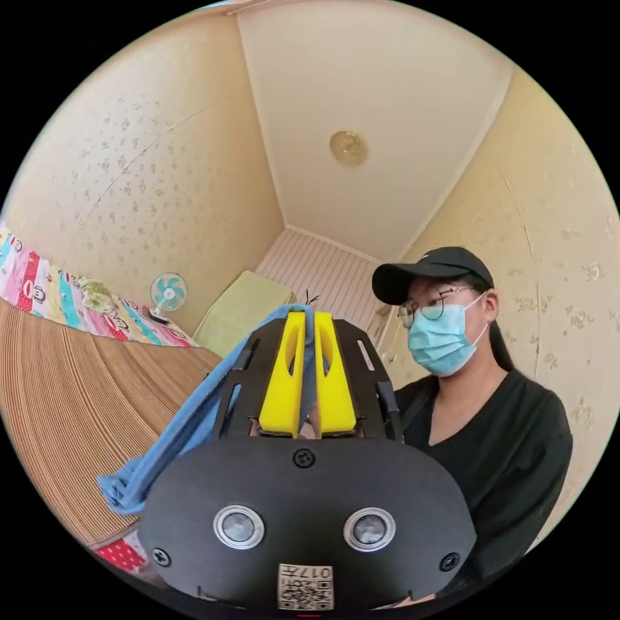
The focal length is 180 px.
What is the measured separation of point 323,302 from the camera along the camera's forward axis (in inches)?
109.31

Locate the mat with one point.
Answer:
[77, 400]

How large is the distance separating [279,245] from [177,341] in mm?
2323

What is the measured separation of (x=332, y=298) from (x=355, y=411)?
275.6 centimetres

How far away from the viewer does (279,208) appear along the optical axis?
2624 millimetres

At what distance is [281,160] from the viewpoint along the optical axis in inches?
68.73

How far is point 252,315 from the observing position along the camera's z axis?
231.5 cm

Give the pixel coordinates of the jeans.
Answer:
(187, 420)

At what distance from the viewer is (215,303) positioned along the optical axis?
7.460 ft

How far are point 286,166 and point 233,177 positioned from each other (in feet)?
2.297

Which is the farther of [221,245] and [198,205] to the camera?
[221,245]

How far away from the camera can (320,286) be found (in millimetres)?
2831

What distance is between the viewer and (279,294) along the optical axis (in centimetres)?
250.9

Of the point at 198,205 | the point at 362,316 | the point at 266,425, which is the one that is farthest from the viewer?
the point at 362,316

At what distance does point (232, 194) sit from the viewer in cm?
169.0

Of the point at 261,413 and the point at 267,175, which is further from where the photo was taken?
the point at 267,175

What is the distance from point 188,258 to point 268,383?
2.102 m

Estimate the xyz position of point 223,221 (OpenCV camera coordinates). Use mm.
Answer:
(-1042, -1088, 1793)

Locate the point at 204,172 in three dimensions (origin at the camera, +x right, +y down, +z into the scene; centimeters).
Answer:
(-102.7, -135.6, 121.0)
